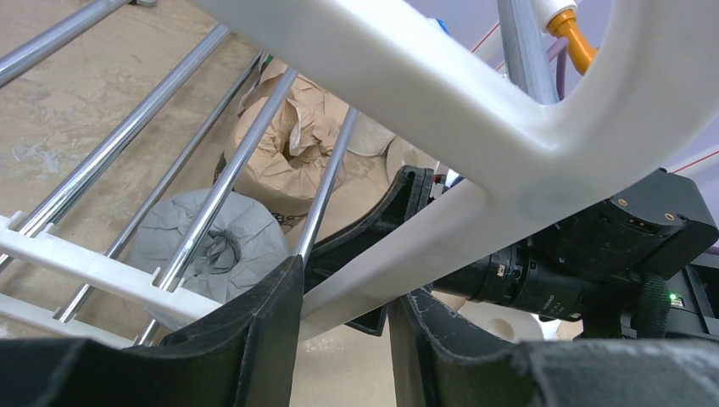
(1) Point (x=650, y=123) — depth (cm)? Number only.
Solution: 5.1
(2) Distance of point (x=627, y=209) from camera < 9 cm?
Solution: no
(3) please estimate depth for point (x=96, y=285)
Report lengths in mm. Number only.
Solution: 154
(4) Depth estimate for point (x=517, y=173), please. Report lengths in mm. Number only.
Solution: 64
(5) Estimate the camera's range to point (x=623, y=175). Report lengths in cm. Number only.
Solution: 6.0
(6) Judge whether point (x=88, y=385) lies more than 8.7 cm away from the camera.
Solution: no
